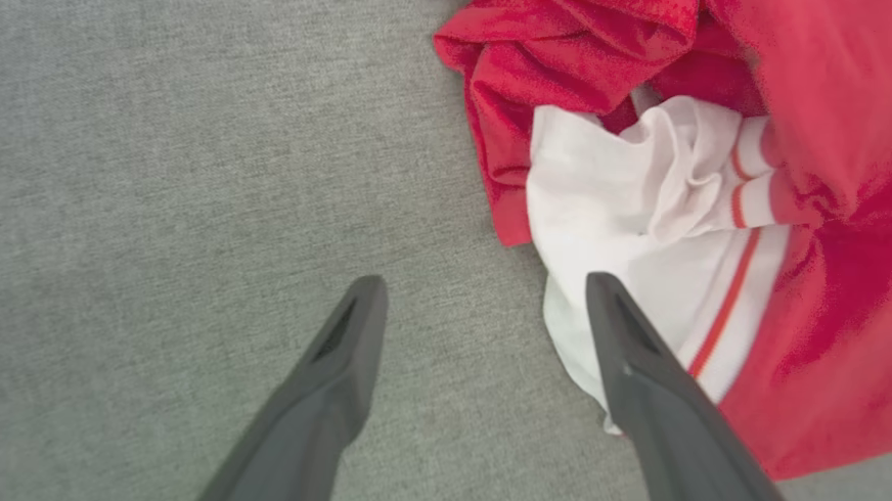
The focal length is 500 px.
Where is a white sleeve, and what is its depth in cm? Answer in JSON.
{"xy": [620, 197], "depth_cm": 15.3}
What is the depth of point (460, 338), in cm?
17.1
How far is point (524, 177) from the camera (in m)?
0.174
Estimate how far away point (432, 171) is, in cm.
17.8
